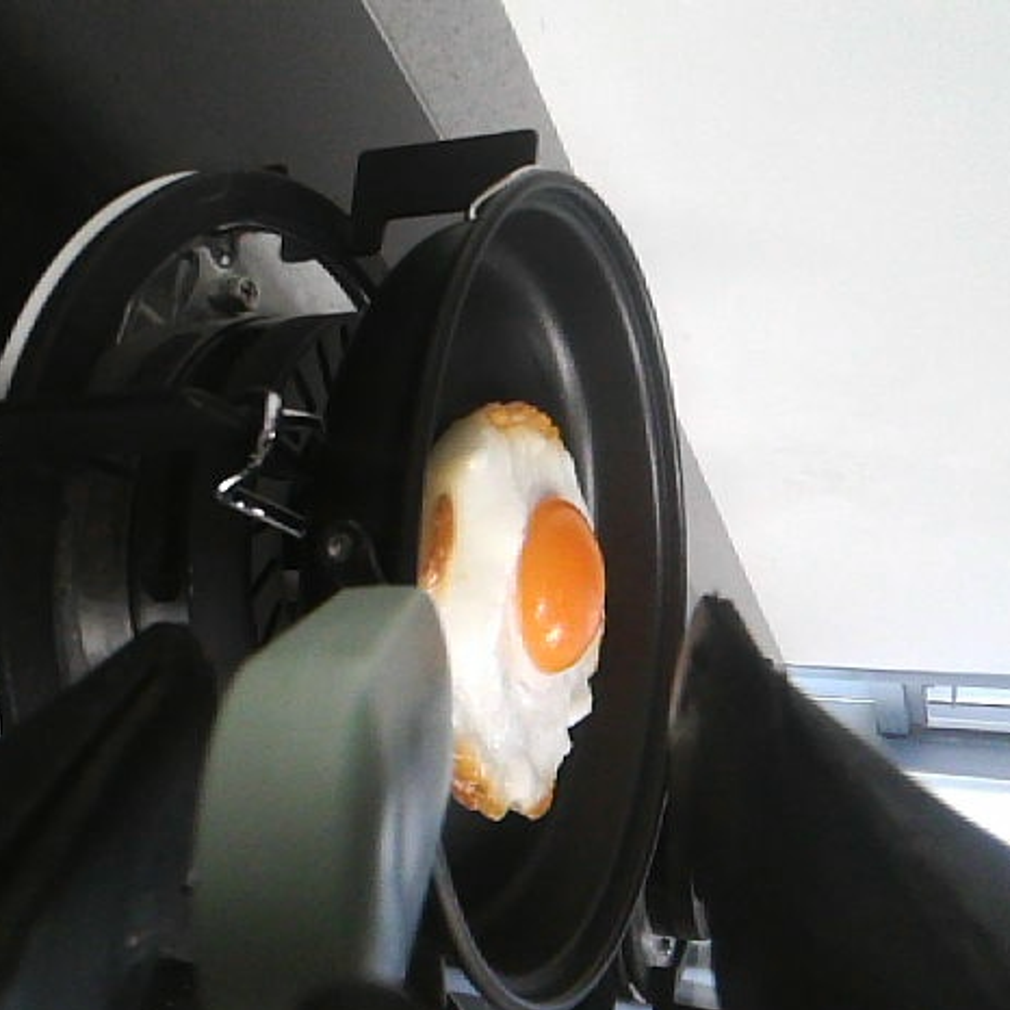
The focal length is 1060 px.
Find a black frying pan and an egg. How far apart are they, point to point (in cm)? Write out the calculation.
Black frying pan: pixel (521, 304), depth ≈ 24.8 cm
Egg: pixel (510, 564), depth ≈ 22.7 cm
Offset across the image ≈ 5.9 cm
Depth offset = 24.8 − 22.7 = 2.1 cm
Straight-line distance = √(offset across the image² + depth offset²) = √(5.9² + 2.1²) = 6.3 cm
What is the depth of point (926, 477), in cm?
74.4
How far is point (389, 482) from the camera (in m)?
0.160
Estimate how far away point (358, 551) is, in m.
0.157
